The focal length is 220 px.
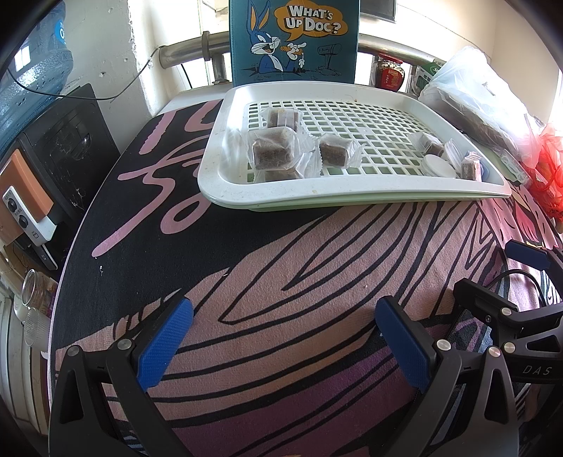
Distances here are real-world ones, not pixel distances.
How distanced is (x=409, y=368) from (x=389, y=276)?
2.71 inches

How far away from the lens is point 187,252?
13.4 cm

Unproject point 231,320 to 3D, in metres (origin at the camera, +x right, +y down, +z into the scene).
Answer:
(-0.028, 0.046, 0.108)

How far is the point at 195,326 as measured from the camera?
0.345 feet

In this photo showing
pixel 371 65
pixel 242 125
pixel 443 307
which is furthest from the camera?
pixel 371 65

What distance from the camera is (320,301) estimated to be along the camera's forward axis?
11.5 cm

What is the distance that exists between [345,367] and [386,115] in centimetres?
31.7

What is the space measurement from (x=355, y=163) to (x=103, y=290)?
0.218m

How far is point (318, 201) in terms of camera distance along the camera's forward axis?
0.383ft

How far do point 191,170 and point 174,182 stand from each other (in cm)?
2.1

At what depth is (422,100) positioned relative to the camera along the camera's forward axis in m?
0.334

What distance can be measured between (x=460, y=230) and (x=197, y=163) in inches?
10.03

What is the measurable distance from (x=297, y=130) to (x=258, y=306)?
0.408ft

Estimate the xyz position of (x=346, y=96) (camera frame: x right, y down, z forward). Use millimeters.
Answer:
(99, -216, 274)

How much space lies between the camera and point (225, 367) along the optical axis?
9.3 centimetres

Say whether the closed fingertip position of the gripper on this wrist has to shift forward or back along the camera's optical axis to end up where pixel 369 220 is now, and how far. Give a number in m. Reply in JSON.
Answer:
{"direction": "forward", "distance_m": 0.019}

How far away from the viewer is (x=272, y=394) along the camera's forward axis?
0.279ft

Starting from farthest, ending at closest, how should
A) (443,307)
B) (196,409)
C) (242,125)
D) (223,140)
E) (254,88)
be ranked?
1. (254,88)
2. (242,125)
3. (223,140)
4. (443,307)
5. (196,409)

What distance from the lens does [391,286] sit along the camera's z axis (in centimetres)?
11.9

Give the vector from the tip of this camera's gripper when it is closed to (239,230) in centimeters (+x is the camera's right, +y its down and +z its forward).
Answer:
(-2.9, -3.8, 1.4)

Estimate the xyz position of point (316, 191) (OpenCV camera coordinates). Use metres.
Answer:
(0.018, -0.023, 0.113)

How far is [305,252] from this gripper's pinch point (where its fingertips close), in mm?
29

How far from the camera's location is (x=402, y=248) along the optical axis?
0.135 meters

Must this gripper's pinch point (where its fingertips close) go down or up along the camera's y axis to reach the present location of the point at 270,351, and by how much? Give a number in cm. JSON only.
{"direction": "down", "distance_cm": 2.4}

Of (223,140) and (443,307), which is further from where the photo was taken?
(223,140)

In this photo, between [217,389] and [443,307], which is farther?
[443,307]

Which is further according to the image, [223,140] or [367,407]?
[223,140]
